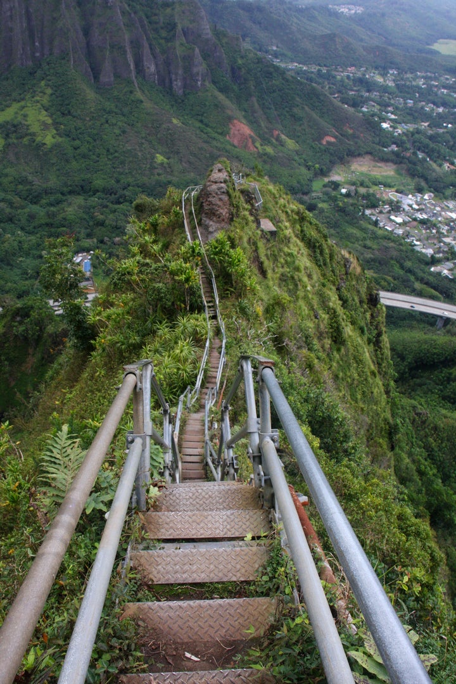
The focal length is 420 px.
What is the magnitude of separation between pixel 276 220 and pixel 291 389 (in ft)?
47.1

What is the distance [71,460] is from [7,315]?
1321 inches

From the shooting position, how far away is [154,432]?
387 centimetres

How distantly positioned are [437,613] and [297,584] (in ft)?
7.84

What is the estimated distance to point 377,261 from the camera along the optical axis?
3044 inches

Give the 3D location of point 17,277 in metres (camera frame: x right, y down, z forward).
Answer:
(-27.56, -8.41, 54.53)

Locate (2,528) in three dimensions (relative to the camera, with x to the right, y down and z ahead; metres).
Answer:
(-2.35, 1.94, 4.34)

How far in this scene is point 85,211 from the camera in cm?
7538

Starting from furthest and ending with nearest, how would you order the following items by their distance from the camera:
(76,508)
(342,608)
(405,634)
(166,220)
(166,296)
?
(166,220)
(166,296)
(342,608)
(76,508)
(405,634)

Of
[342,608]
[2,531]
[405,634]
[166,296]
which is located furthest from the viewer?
[166,296]

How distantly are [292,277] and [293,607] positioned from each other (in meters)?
17.9

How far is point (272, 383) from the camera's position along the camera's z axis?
2549 mm

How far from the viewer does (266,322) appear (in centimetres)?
1377

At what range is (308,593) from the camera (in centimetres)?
143

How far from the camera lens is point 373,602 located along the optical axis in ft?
3.54

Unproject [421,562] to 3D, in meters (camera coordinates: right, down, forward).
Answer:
(2.64, 3.00, 5.68)

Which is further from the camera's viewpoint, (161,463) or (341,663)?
(161,463)

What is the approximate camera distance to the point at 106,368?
11891mm

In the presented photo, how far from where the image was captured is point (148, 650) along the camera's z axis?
2139 mm

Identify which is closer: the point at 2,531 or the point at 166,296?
the point at 2,531

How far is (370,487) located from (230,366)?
4.50m

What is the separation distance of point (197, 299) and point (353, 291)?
1825 centimetres
